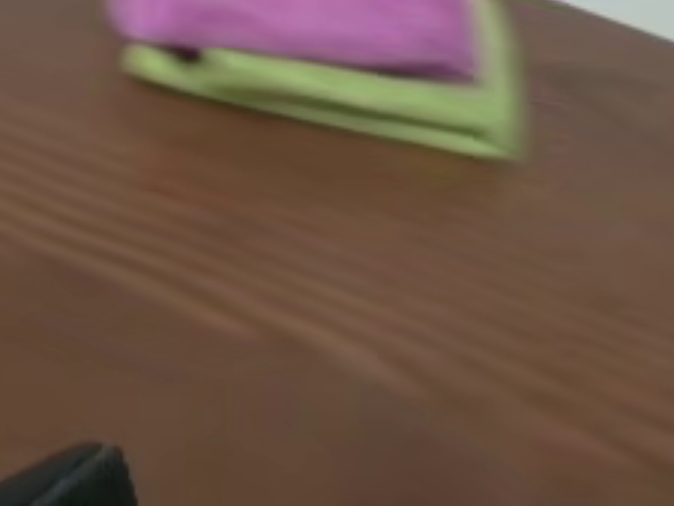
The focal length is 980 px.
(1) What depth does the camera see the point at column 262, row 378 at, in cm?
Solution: 32.9
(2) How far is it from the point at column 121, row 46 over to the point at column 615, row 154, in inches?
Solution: 9.3
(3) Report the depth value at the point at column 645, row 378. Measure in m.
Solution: 0.351
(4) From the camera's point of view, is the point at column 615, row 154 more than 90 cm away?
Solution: nope
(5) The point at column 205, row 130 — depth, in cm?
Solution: 42.7
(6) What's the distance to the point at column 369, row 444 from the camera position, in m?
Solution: 0.314
